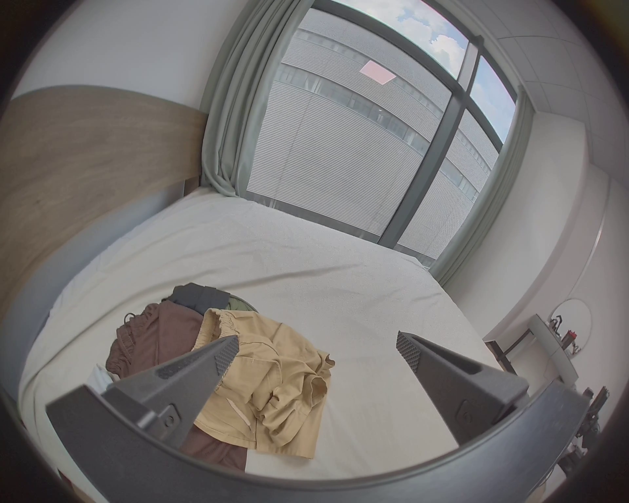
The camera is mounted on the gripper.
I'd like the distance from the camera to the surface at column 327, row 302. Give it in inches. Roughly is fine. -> 23 inches
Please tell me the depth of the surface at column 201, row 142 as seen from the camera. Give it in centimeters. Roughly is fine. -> 78 centimeters
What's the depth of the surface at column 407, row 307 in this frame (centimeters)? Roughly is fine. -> 76 centimeters
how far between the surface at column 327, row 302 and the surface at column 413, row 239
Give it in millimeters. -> 1326 millimeters
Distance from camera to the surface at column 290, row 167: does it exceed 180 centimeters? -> no
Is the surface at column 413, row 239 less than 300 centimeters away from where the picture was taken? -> yes
